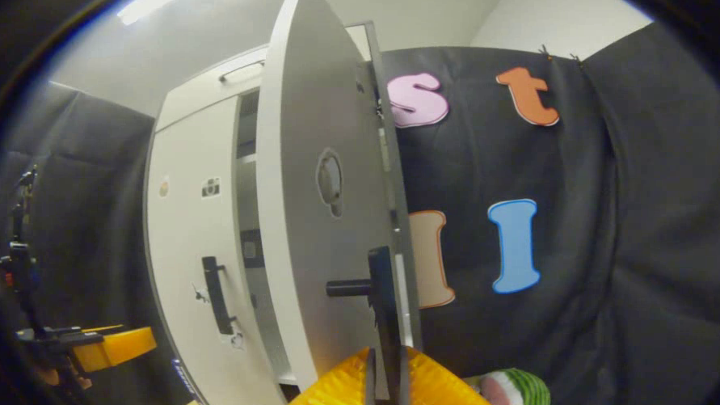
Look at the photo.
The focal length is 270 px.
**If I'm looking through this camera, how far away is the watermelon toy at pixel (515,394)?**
31.6 cm

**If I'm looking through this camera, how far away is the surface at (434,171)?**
55.8 cm

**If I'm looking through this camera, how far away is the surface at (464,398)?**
6.6 cm

